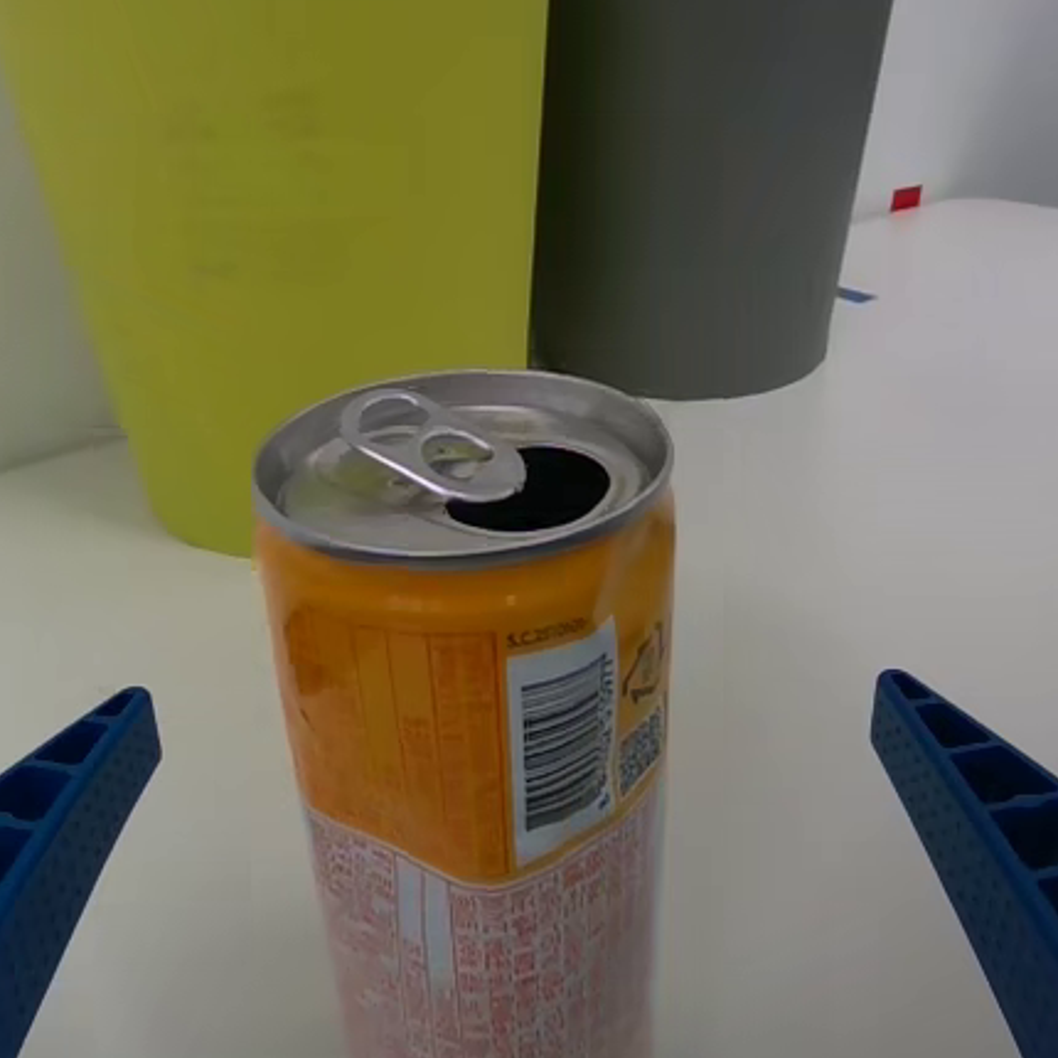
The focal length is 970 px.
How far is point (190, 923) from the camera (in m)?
0.214
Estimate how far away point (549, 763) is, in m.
0.112
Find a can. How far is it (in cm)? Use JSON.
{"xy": [473, 763], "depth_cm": 10.9}
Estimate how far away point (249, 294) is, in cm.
30.2
